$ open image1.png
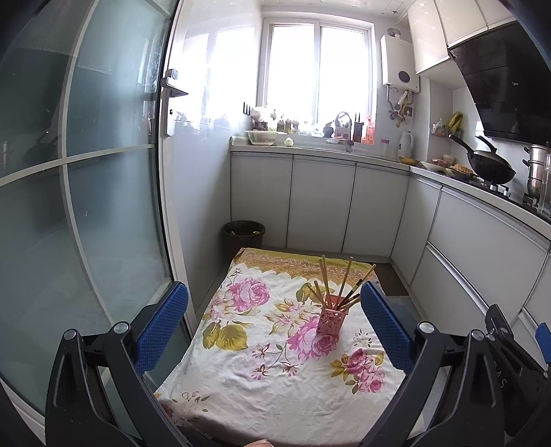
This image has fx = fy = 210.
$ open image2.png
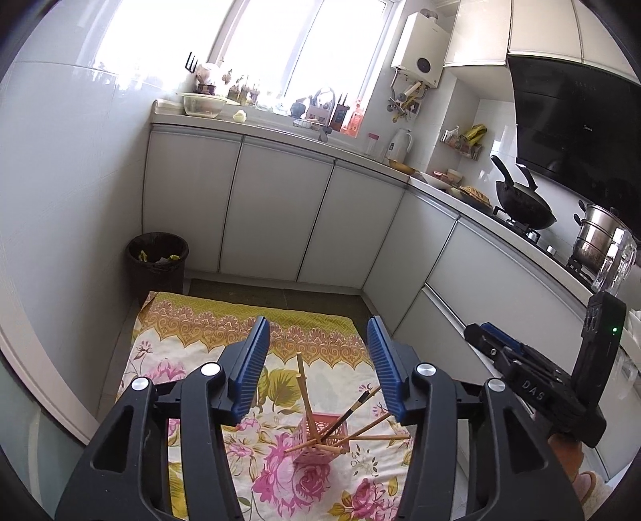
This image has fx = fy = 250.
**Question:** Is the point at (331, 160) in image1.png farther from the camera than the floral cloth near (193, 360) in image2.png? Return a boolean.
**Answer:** True

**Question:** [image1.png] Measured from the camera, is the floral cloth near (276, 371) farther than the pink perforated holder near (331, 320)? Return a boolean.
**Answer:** False

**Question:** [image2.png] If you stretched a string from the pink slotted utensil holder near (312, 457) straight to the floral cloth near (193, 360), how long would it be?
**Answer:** 31 cm

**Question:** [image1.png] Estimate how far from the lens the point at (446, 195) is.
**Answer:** 79 cm

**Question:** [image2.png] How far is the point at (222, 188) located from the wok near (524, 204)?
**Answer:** 121 cm

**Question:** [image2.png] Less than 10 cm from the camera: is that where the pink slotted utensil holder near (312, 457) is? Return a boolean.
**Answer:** False

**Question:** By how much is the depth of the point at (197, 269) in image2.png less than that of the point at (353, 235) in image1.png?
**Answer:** 33 cm

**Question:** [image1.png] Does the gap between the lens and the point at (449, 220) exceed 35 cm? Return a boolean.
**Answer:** True

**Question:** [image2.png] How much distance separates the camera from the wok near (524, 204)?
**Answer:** 69 cm

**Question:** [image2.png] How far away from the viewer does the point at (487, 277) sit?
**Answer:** 70 cm

